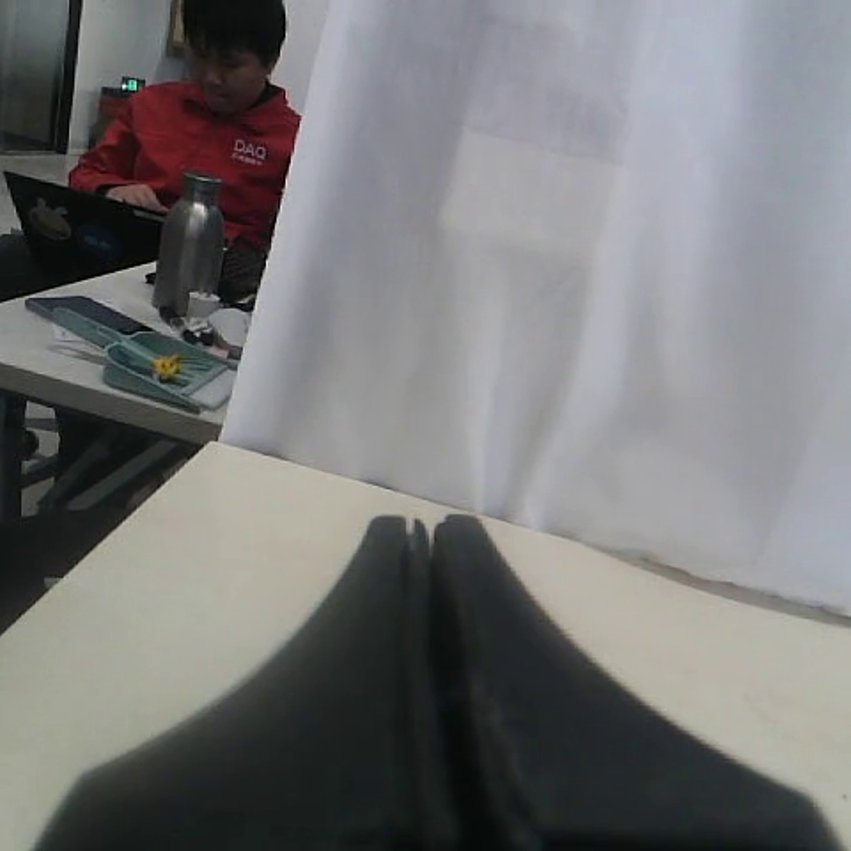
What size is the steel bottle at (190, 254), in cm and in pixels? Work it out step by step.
Physical span ≈ 17.7 cm
Opposite edges: (181, 326), (202, 175)
Apparent span = √((202 − 181)² + (326 − 175)²) = 152 px
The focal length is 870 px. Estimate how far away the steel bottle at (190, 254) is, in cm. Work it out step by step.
Depth = focal length × physical span ÷ apparent span = 870 × 17.7 ÷ 152 = 101.3 cm
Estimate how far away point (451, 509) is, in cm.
67.7
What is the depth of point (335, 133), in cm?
60.9
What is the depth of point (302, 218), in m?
0.63
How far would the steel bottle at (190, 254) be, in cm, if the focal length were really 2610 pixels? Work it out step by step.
Depth = focal length × physical span ÷ apparent span = 2610 × 17.7 ÷ 152 = 303.9 cm
